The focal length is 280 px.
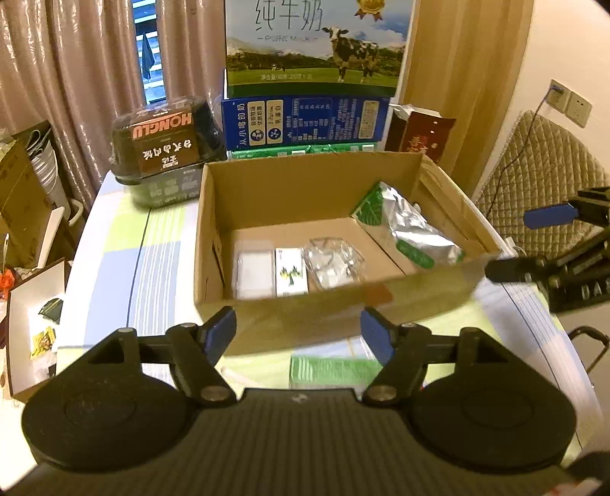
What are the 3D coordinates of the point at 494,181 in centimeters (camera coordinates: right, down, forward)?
(68.5, -21.6, 81.6)

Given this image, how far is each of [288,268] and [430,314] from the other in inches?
7.93

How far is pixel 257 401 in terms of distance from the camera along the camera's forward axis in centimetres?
5.7

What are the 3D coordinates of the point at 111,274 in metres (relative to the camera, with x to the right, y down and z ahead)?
(-0.296, 0.050, 0.374)

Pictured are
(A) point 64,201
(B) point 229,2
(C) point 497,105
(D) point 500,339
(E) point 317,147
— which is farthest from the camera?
(A) point 64,201

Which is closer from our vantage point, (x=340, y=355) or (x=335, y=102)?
(x=340, y=355)

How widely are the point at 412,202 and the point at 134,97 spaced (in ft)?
4.46

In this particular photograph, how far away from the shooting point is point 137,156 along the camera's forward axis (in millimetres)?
377

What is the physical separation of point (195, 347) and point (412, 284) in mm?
225

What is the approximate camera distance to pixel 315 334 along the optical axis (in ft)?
0.99

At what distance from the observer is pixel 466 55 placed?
22.15 inches

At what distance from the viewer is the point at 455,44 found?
534mm

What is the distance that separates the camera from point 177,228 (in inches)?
17.74

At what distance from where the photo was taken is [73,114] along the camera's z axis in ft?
3.20

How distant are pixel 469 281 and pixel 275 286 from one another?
9.92 inches

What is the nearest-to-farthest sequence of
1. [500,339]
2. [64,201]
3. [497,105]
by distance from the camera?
[500,339], [497,105], [64,201]

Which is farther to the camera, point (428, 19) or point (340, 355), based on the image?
point (428, 19)

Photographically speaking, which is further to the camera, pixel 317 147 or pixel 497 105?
pixel 497 105

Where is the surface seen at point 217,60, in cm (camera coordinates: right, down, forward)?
(-38.5, -85.0, 109.0)

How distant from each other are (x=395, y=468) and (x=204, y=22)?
1426mm

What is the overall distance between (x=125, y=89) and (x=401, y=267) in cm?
144.5

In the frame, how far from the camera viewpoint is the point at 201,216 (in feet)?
0.93

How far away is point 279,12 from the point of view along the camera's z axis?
0.930 ft
